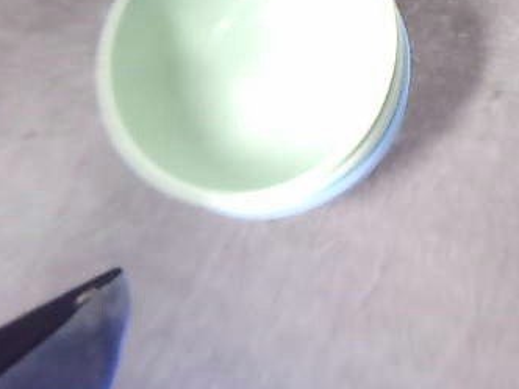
Compared with the jaws, the top green bowl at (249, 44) is off to the left.
